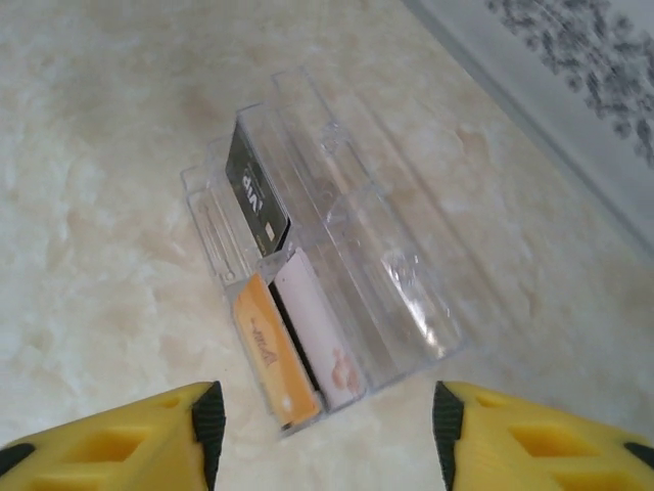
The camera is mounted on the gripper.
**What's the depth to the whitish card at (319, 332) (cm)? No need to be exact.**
about 22 cm

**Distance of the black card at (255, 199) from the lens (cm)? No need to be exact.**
about 26 cm

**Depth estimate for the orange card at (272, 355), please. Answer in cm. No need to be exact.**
about 24 cm

